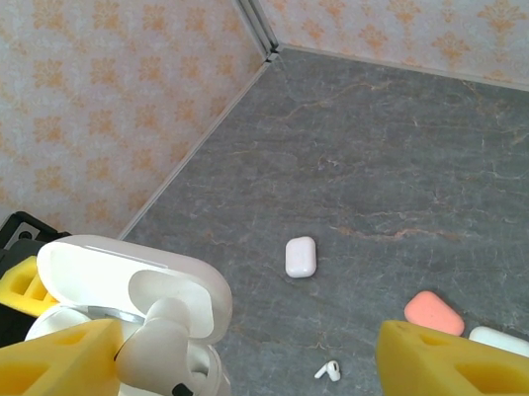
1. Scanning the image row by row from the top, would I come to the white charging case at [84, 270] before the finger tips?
Yes.
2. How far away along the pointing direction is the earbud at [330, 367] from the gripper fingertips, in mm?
Roughly 251 mm.
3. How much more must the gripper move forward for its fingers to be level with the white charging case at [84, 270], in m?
Roughly 0.018 m.
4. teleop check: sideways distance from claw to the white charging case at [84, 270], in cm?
4.6 cm to the left.
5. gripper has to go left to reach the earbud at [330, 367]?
No.
